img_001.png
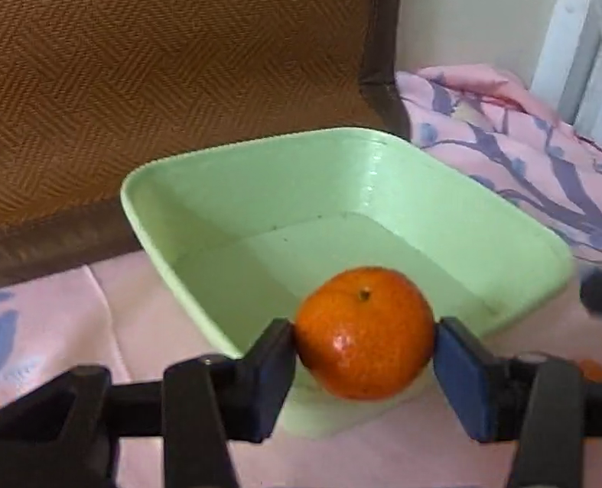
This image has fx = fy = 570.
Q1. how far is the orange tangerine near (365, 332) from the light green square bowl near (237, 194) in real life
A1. 18.1 cm.

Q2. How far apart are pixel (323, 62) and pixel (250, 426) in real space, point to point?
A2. 33.8 cm.

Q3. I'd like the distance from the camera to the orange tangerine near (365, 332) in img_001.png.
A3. 13.7 cm.

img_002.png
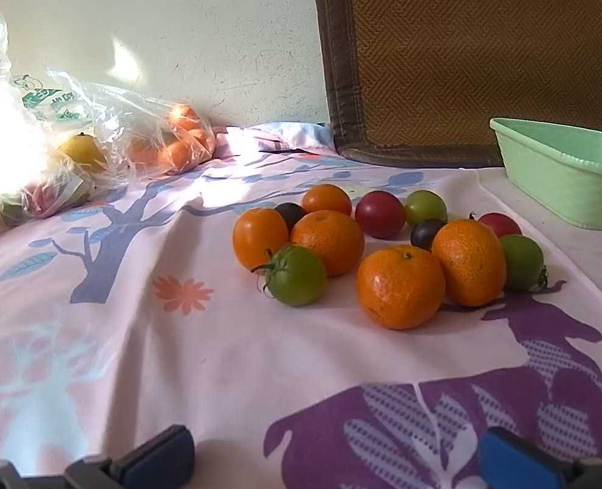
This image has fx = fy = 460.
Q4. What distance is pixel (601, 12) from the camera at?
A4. 40.4 cm.

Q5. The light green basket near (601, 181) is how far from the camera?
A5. 25.4 cm.

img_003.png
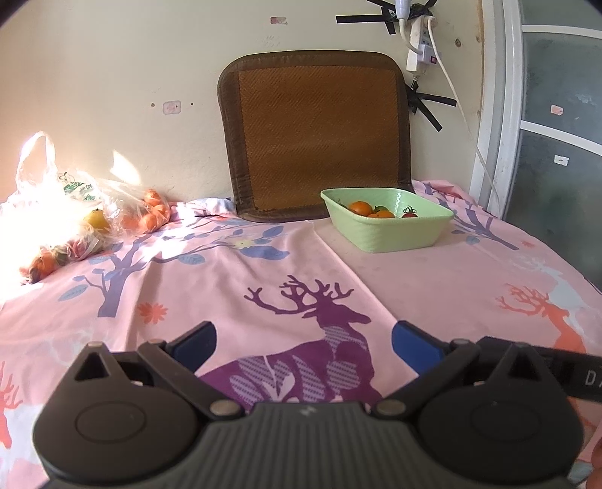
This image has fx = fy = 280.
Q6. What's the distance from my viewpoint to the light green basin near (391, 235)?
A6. 34.4 cm.

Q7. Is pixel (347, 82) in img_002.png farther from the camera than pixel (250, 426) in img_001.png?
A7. Yes.

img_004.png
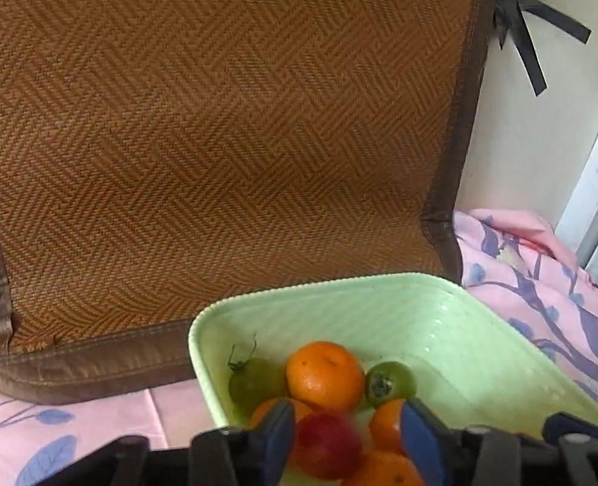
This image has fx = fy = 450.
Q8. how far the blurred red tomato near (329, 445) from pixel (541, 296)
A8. 27.9 cm.

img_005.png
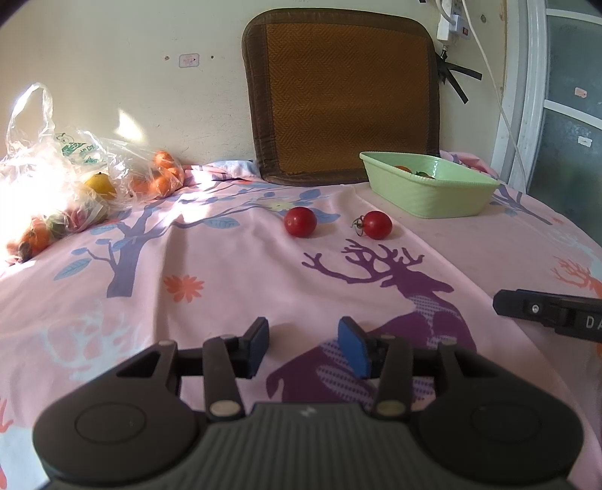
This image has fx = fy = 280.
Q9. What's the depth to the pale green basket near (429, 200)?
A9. 29.4 cm.

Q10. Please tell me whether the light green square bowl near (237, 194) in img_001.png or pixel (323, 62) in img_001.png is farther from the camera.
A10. Pixel (323, 62) in img_001.png.

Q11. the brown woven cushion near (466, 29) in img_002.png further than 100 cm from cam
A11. No.

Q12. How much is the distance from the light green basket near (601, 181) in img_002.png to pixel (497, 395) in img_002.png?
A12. 19.1 cm.

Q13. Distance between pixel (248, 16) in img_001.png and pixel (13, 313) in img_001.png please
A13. 22.9 cm.

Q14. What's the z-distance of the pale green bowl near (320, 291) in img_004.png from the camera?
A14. 23.6 cm.

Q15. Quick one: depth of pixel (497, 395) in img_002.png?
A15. 15.1 cm.

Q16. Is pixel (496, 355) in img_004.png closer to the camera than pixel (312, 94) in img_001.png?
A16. Yes.

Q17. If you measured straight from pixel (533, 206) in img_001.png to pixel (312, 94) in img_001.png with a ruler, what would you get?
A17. 17.9 cm.

